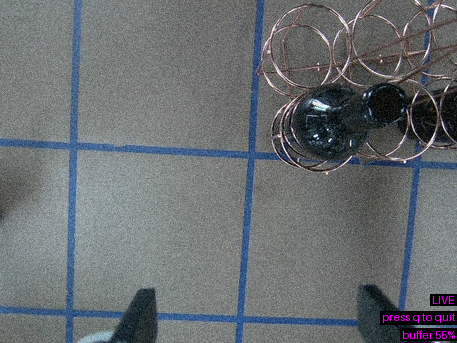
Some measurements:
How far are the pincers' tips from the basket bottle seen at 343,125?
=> 6.3 inches
